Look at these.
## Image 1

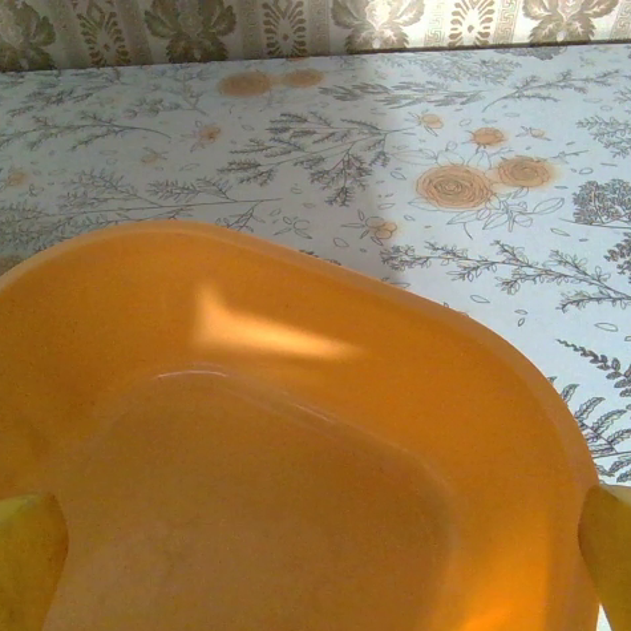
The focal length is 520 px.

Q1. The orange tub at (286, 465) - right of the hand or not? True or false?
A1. False.

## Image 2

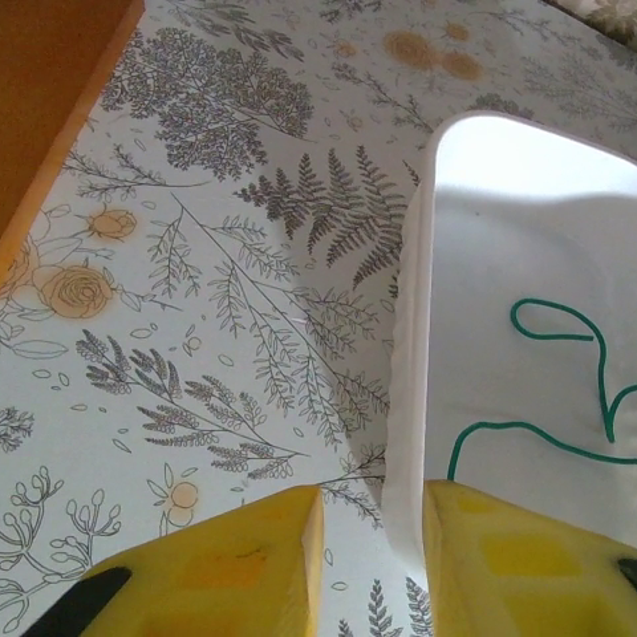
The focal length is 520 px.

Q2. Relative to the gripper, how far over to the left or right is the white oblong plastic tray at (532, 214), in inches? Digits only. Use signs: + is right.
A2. 4.1

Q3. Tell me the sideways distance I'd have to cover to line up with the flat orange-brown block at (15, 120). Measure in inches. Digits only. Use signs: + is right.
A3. -6.6

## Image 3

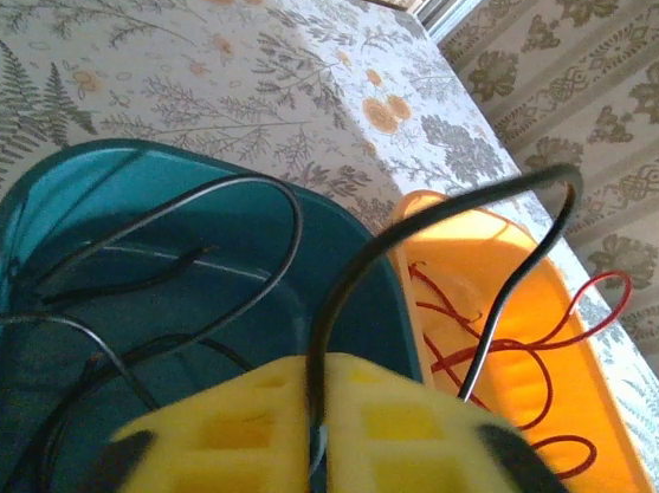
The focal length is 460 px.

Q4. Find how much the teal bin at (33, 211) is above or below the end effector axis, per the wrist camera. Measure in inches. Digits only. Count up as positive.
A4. 0.2

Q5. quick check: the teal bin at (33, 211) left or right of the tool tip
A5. left

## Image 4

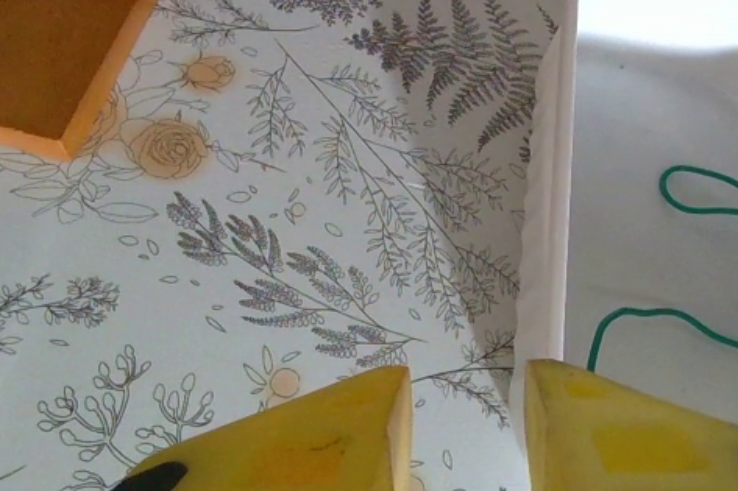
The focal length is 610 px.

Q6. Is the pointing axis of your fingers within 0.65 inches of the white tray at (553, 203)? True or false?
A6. False.

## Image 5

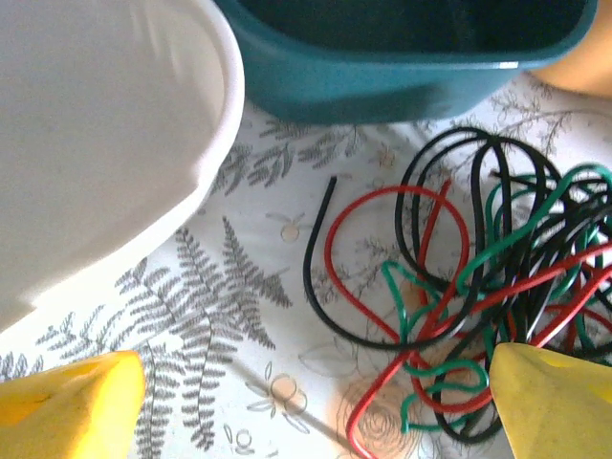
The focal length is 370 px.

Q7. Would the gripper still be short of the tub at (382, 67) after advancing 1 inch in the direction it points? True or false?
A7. True.

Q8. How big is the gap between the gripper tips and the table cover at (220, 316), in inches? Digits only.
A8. 3.0

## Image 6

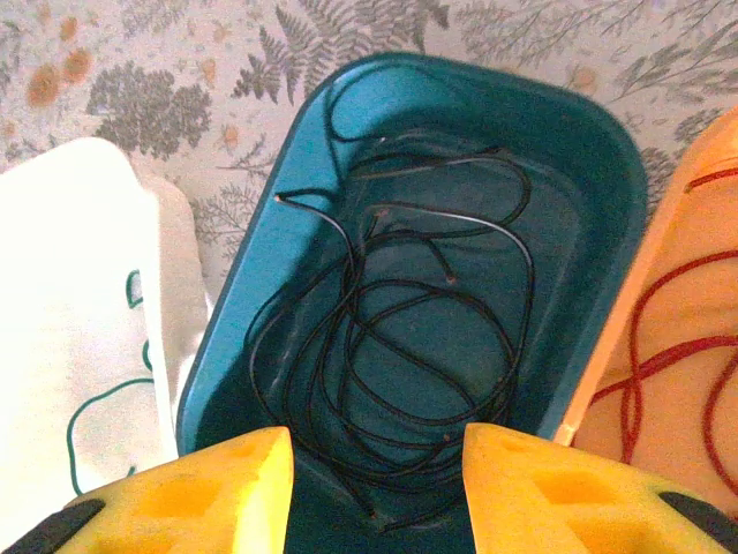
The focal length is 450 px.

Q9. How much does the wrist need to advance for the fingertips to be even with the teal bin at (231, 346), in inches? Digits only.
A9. 5.3

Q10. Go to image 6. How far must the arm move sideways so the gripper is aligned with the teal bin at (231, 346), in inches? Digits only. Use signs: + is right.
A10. -3.0

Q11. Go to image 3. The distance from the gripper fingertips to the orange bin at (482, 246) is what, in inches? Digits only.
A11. 10.1

